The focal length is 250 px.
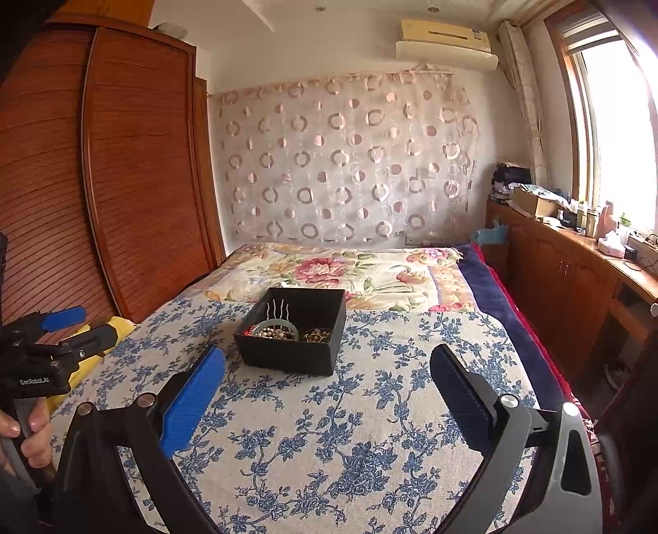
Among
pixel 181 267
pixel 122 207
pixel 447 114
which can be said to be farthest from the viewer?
pixel 447 114

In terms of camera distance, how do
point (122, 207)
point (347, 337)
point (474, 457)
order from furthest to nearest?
point (122, 207), point (347, 337), point (474, 457)

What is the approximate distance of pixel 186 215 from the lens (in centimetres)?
117.9

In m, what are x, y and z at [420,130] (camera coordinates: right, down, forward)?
(0.746, -1.185, 1.694)

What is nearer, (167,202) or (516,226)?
(167,202)

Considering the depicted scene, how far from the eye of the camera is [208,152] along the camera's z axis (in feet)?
6.501

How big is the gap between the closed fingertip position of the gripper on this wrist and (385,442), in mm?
162

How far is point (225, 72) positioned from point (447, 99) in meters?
2.018

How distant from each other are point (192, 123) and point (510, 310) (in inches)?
70.86

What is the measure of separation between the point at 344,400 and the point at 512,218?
1849 millimetres

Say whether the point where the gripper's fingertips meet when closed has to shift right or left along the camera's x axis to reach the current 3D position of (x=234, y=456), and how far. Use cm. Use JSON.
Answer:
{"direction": "left", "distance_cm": 9.7}

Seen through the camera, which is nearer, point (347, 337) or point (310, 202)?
point (347, 337)

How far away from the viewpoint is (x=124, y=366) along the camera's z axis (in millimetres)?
307

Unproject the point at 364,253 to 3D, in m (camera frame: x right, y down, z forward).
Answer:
(0.208, -0.136, 1.437)

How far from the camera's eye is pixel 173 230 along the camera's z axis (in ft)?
3.573

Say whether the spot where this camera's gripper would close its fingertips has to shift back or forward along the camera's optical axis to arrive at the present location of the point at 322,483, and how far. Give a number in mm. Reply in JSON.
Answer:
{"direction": "forward", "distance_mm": 45}

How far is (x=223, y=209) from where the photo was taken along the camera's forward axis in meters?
2.272

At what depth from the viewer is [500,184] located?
1.631 meters

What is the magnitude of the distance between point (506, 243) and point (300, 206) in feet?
5.644

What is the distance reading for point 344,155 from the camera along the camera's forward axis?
1913 mm

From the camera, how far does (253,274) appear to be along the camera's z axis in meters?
1.263

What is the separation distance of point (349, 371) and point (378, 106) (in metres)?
2.066

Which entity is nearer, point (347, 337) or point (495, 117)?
point (347, 337)

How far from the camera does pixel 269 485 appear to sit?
0.172 meters

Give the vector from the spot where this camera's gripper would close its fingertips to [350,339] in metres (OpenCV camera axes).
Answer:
(0.033, 0.055, 0.237)

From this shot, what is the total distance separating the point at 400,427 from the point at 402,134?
6.806ft

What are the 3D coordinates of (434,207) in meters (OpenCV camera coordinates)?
(0.892, -0.584, 1.932)
